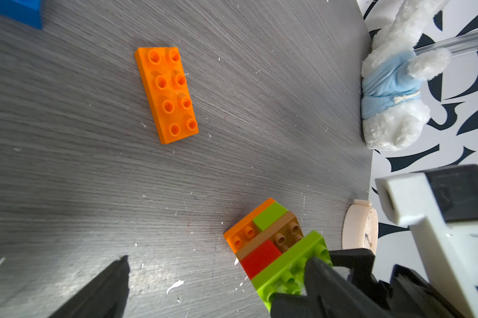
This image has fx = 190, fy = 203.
Operator: Does the TCP fall short of the orange oblong brick near (158,60) after 62mm along its heading? Reply YES or NO.
Robot: YES
Operator: Camera view: the lime green square brick near (280,278) left or right of the gripper?
Robot: right
Operator: How far past the fingertips, in the pointing direction, is the lime green square brick near (280,278)? (Unit: mm) Roughly is fine. Just the number.
Robot: 26
Operator: What two moves in the plane perpendicular to the gripper's axis would put the TCP in line with the orange oblong brick near (158,60)? (Unit: mm) Roughly is fine.
Robot: 38 left, then 88 up
Operator: Homework: in the wrist camera image, how far above or below the gripper axis is the lime green square brick near (280,278)? (Unit: mm) Roughly is fine.
Robot: 43 down
